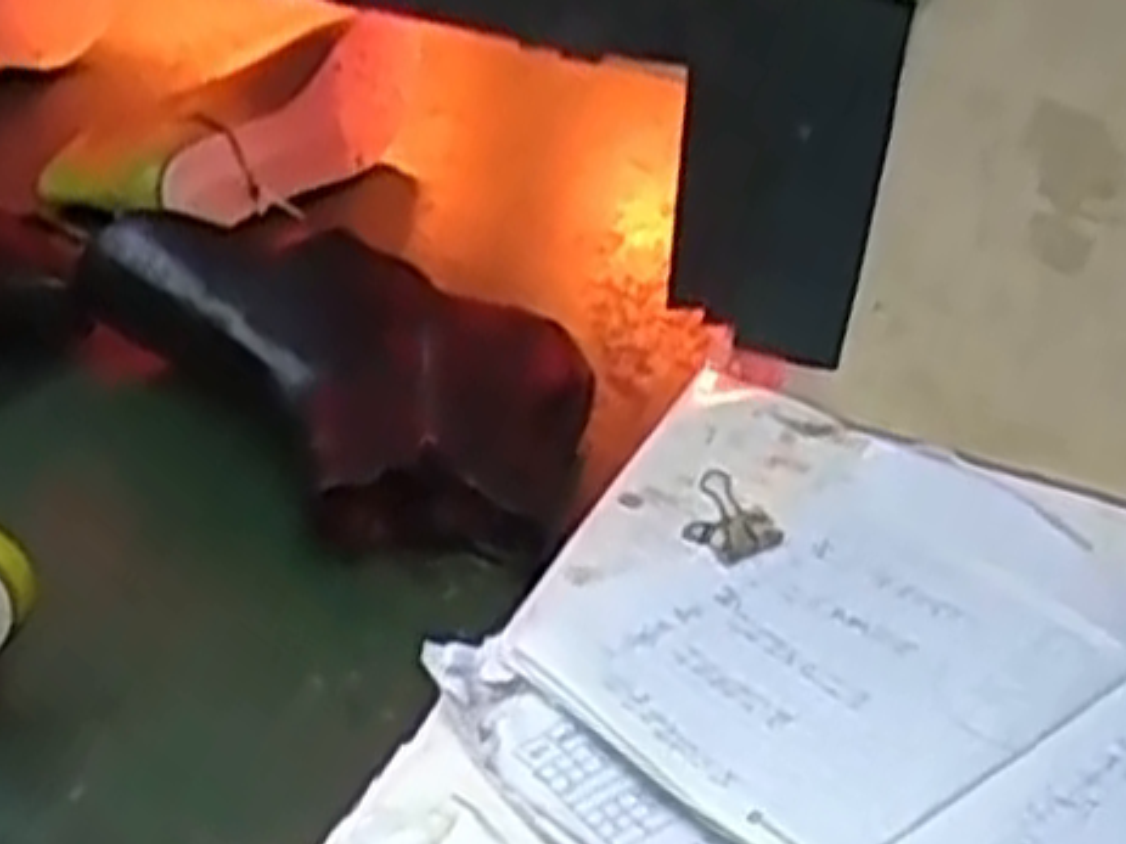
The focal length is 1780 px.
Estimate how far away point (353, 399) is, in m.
0.809
